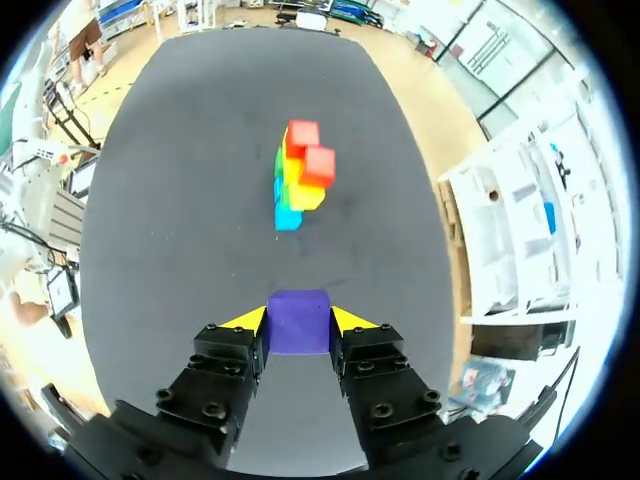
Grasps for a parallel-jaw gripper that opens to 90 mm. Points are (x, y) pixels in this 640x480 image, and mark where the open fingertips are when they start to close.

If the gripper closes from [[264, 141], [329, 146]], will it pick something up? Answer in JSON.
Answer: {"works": true}

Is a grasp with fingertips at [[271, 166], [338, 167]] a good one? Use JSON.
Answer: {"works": true}

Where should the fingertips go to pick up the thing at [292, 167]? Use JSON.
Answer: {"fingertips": [[269, 156], [339, 176]]}

